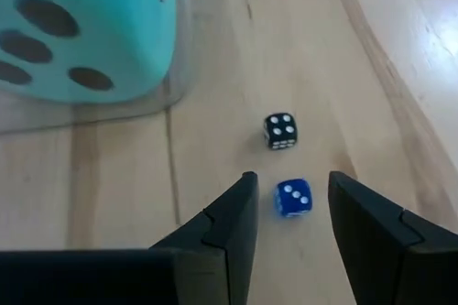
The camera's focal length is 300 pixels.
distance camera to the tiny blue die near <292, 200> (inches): 5
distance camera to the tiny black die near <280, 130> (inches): 5
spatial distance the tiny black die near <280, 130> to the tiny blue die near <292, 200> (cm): 3
